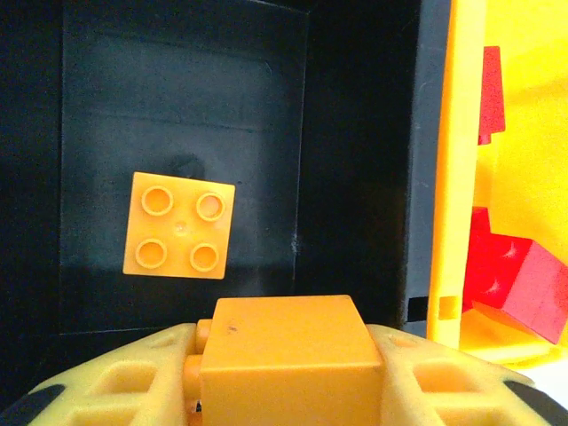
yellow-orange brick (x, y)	column 284, row 354
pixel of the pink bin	Not found.
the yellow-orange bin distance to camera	9.3 cm.
